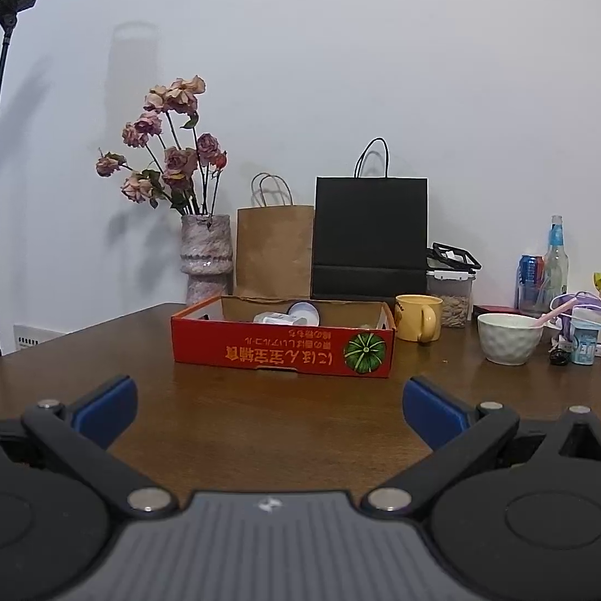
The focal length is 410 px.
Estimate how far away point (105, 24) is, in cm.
112.9
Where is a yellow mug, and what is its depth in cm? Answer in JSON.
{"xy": [420, 318], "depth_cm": 71.9}
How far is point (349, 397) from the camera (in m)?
0.482
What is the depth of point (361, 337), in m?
0.543
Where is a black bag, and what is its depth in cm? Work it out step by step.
Pixel: (368, 231)
Endpoints: (314, 217), (426, 220)
Apparent size = √((426 − 314)² + (220 − 217)²) = 112 px
True size ≈ 24.8 cm
Distance from the camera = focal length × true size ÷ apparent size = 410 × 24.8 ÷ 112 = 90.8 cm
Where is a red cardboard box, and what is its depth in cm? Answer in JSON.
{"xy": [281, 354], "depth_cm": 56.9}
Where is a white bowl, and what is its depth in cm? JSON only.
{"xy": [507, 337], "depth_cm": 55.2}
